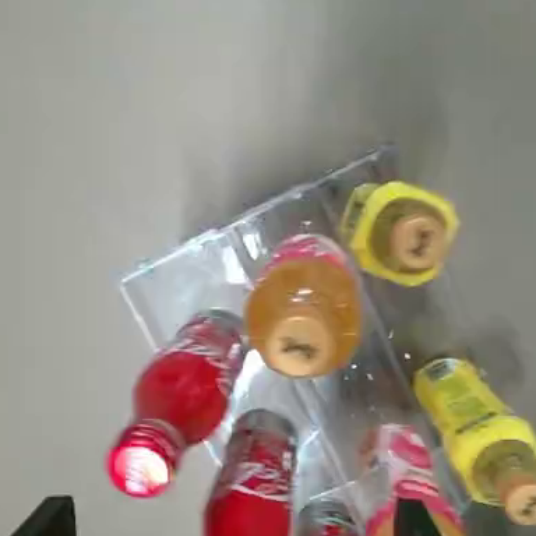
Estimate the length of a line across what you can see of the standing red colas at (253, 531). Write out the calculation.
True size ≈ 4.6 cm
Edges: (204, 528), (288, 534)
Size in pixels = √((288 − 204)² + (534 − 528)²) = 84 px
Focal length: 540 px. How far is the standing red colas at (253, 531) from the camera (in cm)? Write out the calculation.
Distance from the camera = focal length × true size / size in pixels = 540 × 4.6 / 84 = 29.6 cm
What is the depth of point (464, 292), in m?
0.53
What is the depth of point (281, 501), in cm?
30.7
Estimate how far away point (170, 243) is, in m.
0.54
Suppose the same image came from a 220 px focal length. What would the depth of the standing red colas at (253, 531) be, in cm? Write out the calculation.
Distance from the camera = focal length × true size / size in pixels = 220 × 4.6 / 84 = 12.0 cm
